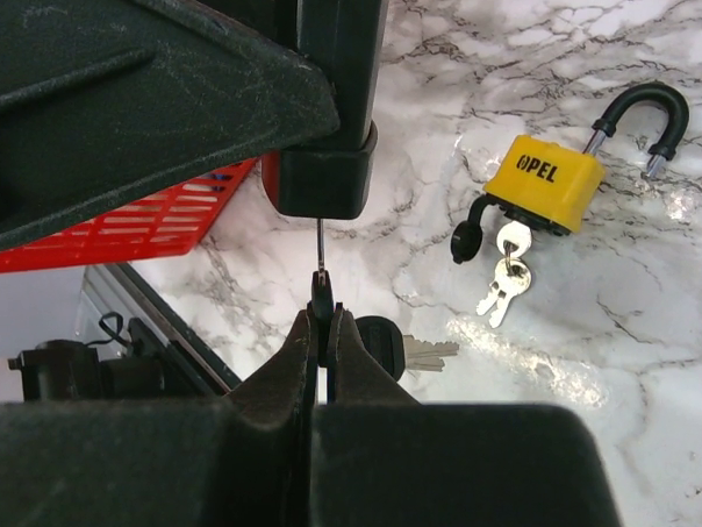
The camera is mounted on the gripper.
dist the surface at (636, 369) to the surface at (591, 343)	2.2 centimeters
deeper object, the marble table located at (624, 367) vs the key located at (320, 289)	The marble table
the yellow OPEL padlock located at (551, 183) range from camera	21.4 centimeters
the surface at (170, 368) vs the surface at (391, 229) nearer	The surface at (391, 229)
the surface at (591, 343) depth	22.6 centimeters
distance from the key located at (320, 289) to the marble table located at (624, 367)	16.3 centimeters
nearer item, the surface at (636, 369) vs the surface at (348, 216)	The surface at (348, 216)
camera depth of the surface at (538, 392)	24.2 centimeters
